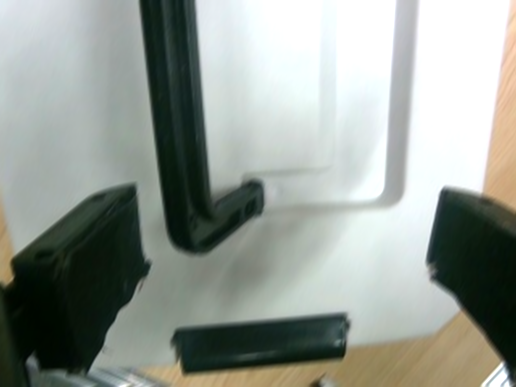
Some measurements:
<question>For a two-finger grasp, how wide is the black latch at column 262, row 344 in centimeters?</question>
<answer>1.8</answer>
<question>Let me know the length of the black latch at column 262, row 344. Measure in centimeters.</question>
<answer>7.1</answer>
